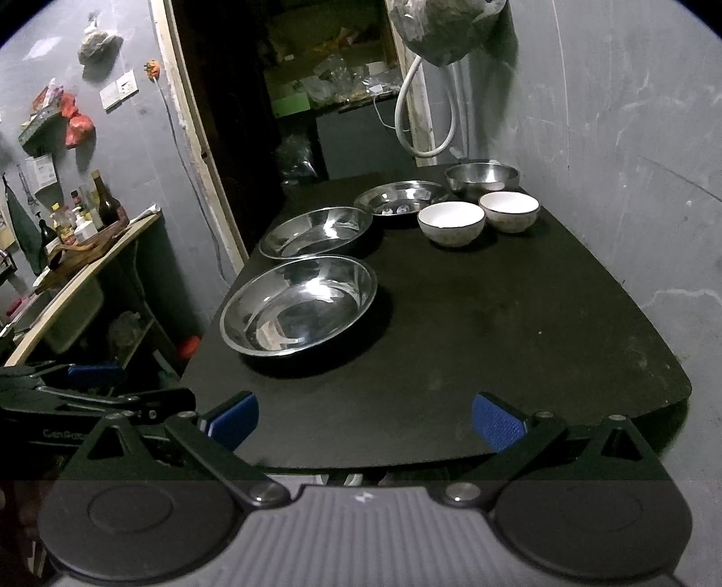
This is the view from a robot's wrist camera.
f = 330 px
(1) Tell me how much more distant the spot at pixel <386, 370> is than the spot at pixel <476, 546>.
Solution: 0.235 m
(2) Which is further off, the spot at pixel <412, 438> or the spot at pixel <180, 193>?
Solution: the spot at pixel <180, 193>
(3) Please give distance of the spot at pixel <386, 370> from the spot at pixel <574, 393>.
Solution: 0.155 m
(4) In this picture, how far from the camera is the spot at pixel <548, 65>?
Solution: 0.324 m
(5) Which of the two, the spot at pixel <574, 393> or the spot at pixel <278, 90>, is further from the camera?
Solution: the spot at pixel <278, 90>
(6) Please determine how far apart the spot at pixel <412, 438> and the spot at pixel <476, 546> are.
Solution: 0.188 m
